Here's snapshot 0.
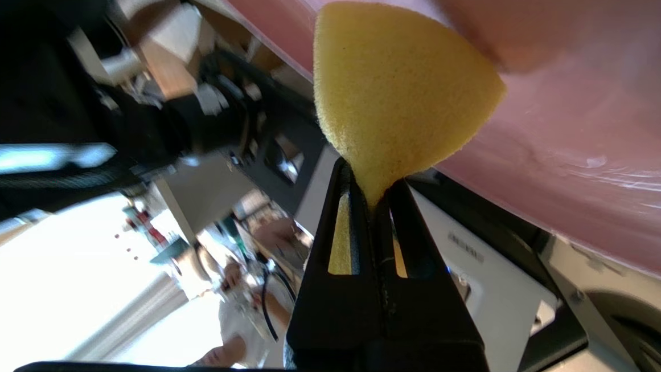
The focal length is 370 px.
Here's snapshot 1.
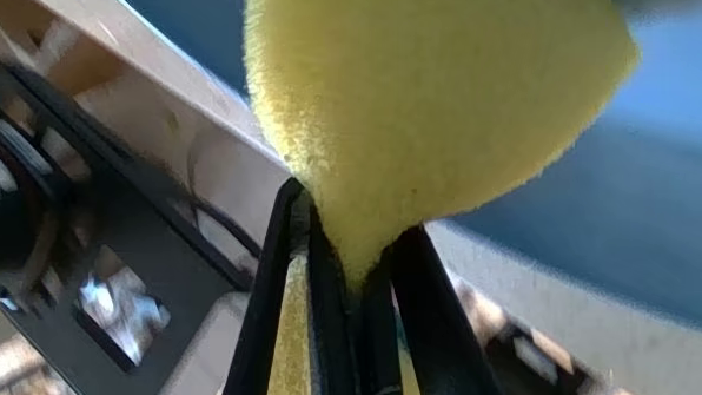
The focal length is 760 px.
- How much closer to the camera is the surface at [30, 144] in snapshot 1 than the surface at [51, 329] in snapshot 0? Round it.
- 273cm
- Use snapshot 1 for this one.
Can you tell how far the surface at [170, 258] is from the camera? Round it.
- Roughly 39cm
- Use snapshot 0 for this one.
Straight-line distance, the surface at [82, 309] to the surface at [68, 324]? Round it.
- Roughly 16cm
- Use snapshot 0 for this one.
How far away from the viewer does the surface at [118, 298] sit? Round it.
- Roughly 343cm
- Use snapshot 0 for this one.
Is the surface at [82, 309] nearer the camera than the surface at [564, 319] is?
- No
